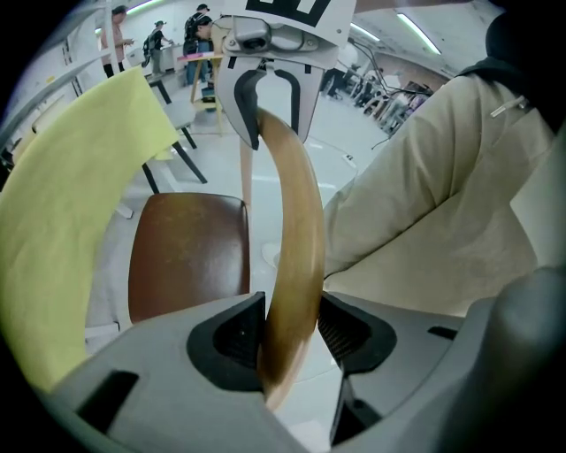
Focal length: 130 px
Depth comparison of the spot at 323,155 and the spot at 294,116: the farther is the spot at 323,155.
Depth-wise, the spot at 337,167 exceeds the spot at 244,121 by 3.7 feet.
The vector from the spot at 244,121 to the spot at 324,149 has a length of 4.9 feet.
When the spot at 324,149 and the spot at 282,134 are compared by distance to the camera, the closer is the spot at 282,134.
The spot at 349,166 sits 4.3 feet from the camera.
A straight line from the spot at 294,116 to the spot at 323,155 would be 4.5 feet long.
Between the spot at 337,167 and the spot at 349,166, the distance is 0.6 feet.
